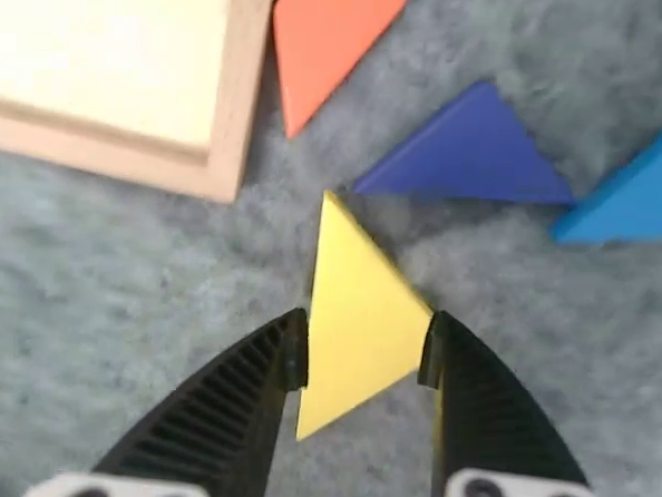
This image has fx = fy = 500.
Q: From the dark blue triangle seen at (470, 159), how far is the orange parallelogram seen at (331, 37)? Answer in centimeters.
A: 5.3
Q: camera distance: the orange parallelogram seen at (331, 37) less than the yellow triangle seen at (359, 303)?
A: Yes
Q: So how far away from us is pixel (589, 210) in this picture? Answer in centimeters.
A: 15.3
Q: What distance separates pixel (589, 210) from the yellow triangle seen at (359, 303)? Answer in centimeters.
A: 7.6
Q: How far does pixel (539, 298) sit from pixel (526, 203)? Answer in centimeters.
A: 3.6
